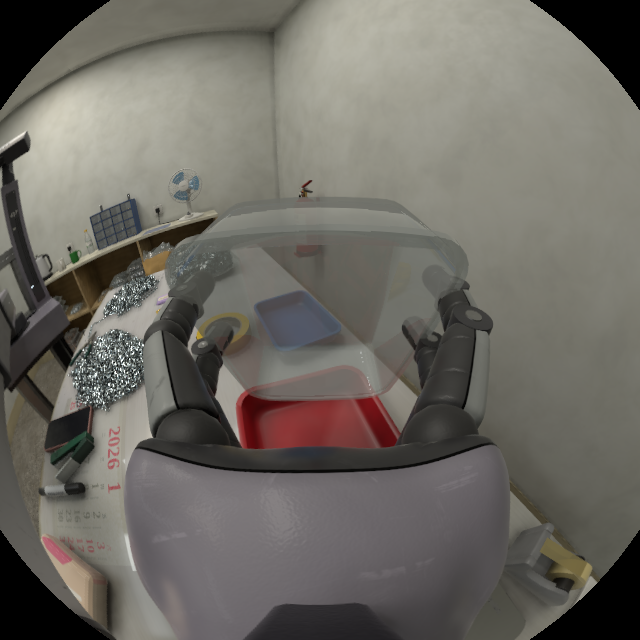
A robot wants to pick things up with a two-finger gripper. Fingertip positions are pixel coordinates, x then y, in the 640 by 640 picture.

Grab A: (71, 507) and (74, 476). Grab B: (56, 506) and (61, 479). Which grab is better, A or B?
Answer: A

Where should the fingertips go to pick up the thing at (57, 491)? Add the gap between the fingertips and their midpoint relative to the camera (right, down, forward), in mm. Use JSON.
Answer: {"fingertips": [[57, 507], [58, 478]], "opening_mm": 58, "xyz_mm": [-430, 283, 109]}

